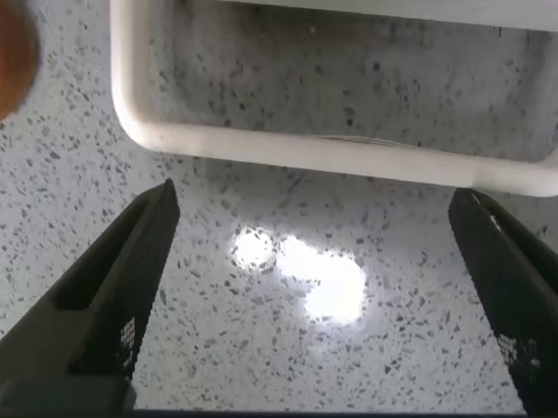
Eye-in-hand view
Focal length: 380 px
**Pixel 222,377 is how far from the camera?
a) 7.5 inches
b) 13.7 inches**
a

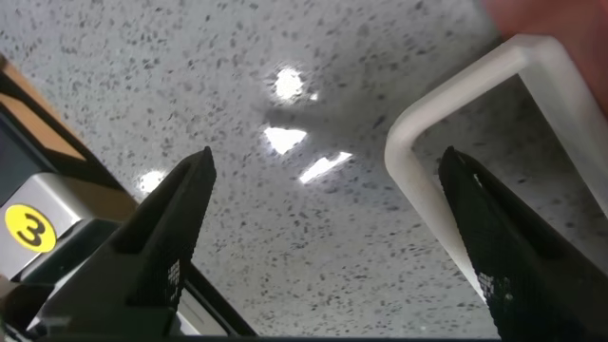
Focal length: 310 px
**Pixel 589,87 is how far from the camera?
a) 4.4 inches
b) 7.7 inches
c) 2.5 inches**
a

